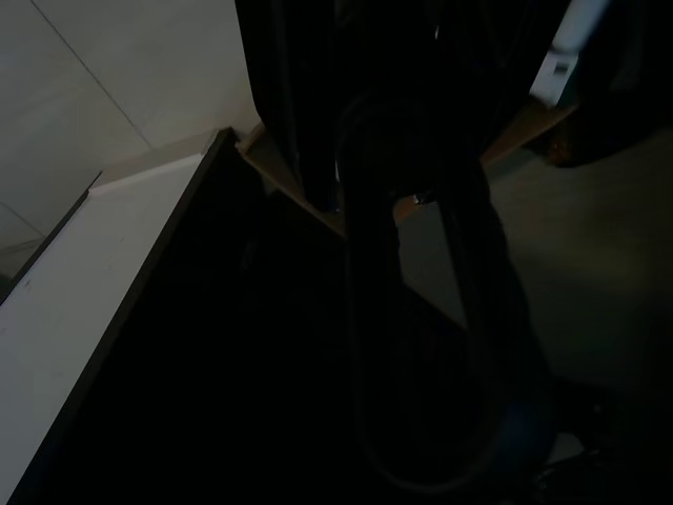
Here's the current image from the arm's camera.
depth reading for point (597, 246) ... 88.9 centimeters.
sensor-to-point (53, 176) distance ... 90.7 centimeters.
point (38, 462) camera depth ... 41.1 centimeters.
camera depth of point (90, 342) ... 51.2 centimeters.
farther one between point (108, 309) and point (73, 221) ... Point (73, 221).
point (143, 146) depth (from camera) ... 84.4 centimeters.
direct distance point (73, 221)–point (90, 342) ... 40.2 centimeters.
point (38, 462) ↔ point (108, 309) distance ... 19.1 centimeters.
